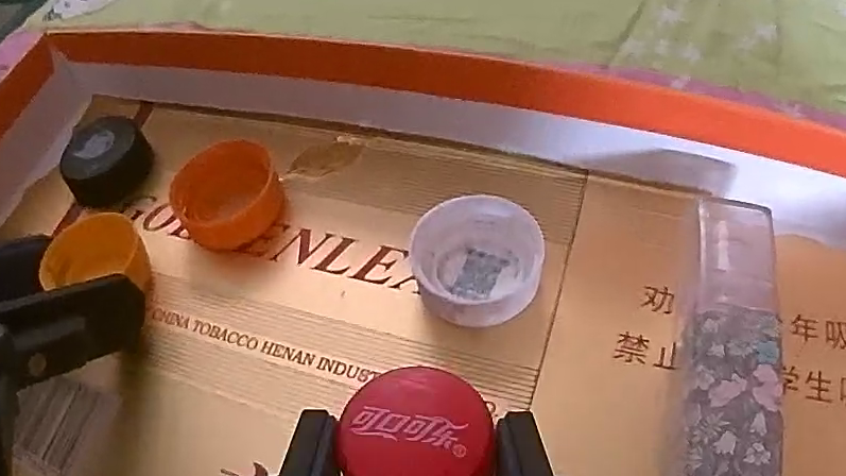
Is the width of the orange lid at [224, 197] above 7 centimetres?
no
For this photo, is the orange lid at [224, 197] or the red cap at [413, 445] closer to the camera?
red cap
need distance the red cap at [413, 445] to the orange lid at [224, 197]
(in centimetres) A rough figure will do.
9
